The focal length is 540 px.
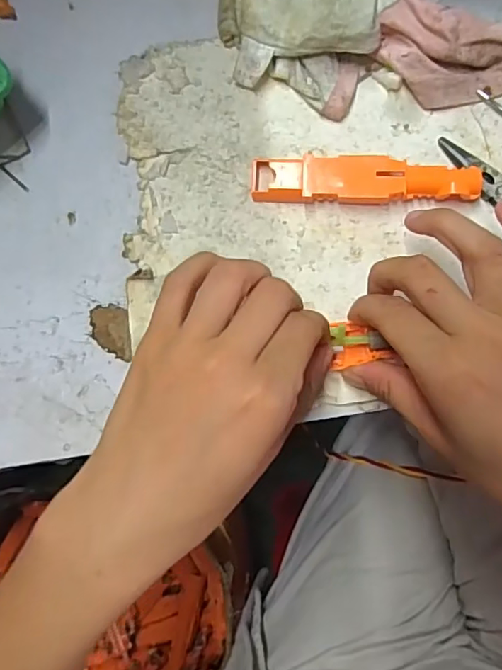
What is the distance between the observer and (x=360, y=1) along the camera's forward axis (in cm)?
26.0

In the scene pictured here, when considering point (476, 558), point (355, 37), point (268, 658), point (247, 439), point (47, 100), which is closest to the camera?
point (247, 439)

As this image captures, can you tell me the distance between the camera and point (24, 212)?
0.986 ft

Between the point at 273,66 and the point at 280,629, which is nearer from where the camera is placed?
the point at 273,66

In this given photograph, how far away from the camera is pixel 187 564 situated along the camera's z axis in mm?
710

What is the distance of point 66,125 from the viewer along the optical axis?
0.995 ft

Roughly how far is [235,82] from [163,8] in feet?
0.204

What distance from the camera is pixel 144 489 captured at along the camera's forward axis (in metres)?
0.212

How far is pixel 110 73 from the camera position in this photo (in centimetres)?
30.1

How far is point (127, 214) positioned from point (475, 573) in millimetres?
333

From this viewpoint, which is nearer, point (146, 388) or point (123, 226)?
point (146, 388)

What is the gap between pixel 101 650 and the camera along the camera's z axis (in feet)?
2.337

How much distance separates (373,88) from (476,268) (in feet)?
0.436

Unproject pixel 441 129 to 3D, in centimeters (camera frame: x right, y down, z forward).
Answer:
(10.4, -11.3, 27.9)

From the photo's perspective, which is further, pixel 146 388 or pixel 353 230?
pixel 353 230

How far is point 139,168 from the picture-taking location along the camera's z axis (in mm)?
294

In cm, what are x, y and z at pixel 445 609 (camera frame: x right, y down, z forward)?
(14.0, 19.4, 39.2)

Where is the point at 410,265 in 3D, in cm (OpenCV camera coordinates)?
(6.9, -3.0, 22.6)

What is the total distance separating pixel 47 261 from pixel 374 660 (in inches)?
12.77

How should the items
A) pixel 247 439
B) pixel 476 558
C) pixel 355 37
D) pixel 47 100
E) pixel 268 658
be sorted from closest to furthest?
pixel 247 439
pixel 355 37
pixel 47 100
pixel 476 558
pixel 268 658

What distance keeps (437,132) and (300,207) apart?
0.281ft

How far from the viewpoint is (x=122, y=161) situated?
0.297m
